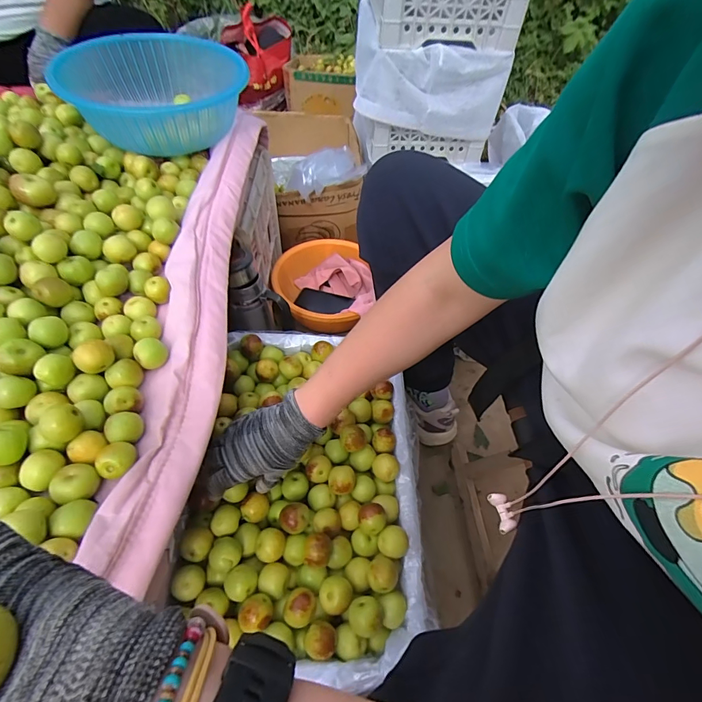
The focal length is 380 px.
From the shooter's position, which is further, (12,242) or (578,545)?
(12,242)

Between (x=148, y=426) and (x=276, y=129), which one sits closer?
(x=148, y=426)

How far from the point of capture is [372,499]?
0.466 metres

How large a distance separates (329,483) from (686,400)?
1.181 feet

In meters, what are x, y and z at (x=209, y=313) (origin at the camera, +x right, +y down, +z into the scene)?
(-0.163, -0.043, 0.438)

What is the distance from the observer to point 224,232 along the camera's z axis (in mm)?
525

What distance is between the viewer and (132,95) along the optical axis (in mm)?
685

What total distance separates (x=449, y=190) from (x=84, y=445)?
1.585 ft

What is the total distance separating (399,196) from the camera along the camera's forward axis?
502mm

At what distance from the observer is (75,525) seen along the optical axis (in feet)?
0.969

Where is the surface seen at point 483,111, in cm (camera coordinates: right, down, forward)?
(31.6, -56.9, 90.1)

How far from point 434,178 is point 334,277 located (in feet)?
1.606

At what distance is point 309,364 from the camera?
0.571m

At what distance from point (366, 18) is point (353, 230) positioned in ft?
1.737

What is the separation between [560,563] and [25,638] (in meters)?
0.285

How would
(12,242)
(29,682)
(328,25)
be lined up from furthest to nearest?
(328,25)
(12,242)
(29,682)

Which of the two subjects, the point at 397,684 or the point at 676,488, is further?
the point at 397,684

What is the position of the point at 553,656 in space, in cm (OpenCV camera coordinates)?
(11.0, 16.7, 20.6)

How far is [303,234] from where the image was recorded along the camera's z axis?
1043mm

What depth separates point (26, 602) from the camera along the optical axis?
13.9 centimetres

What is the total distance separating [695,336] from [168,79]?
907mm

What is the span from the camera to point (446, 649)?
251mm

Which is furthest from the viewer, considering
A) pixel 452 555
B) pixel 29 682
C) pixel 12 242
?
pixel 452 555
